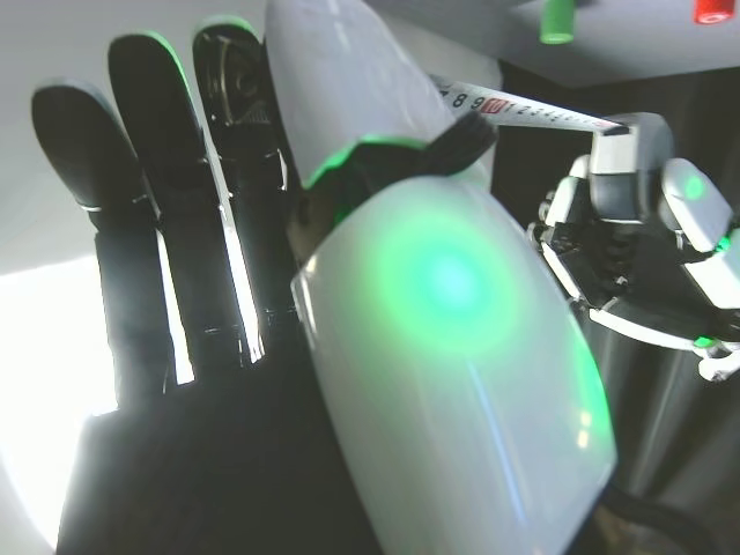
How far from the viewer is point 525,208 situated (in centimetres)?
52.3

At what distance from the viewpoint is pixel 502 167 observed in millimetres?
489

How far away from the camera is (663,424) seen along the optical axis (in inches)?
20.18

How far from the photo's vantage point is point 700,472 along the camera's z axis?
484 mm
